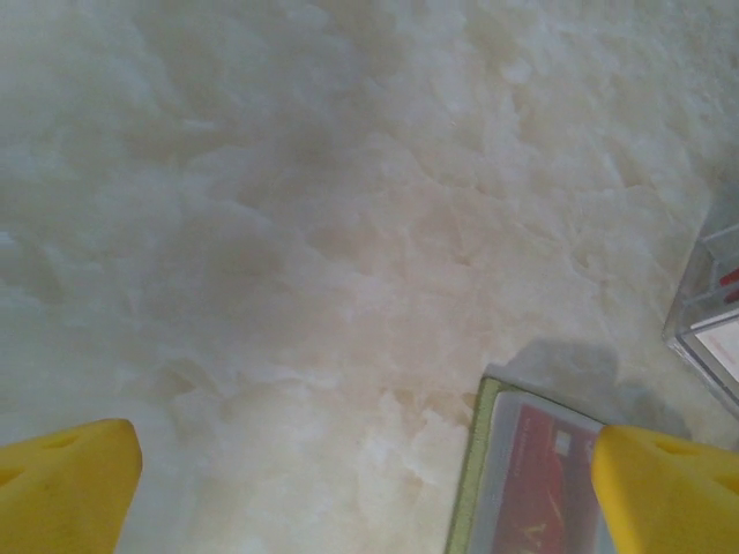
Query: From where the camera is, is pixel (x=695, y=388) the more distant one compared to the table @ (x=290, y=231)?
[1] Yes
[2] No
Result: 1
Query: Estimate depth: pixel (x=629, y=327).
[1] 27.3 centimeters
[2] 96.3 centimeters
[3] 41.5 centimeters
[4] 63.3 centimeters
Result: 1
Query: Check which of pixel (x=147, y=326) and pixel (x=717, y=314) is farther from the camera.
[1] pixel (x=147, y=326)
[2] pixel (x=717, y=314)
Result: 2
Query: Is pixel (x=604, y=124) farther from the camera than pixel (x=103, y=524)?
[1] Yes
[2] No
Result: 1
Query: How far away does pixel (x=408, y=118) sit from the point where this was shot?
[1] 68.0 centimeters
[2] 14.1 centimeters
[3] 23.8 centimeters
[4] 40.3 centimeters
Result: 3
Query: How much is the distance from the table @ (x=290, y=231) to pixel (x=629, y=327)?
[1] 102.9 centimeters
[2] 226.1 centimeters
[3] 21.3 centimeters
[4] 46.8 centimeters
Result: 3
